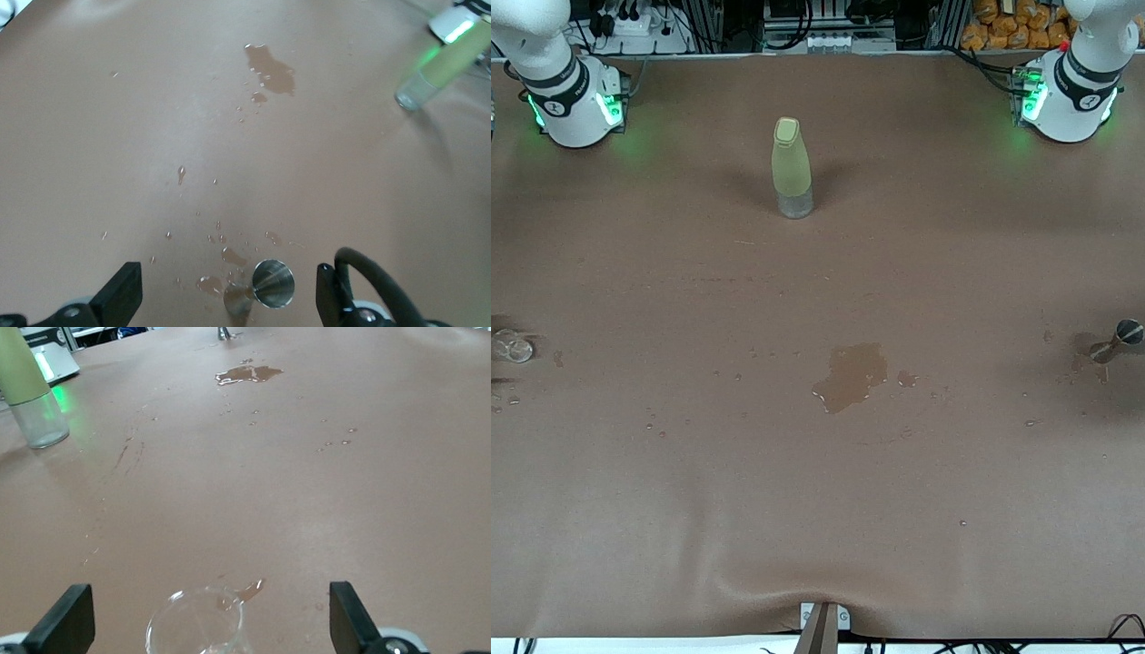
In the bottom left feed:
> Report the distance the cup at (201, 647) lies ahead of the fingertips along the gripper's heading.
Roughly 8.1 cm.
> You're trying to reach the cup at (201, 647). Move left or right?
Left.
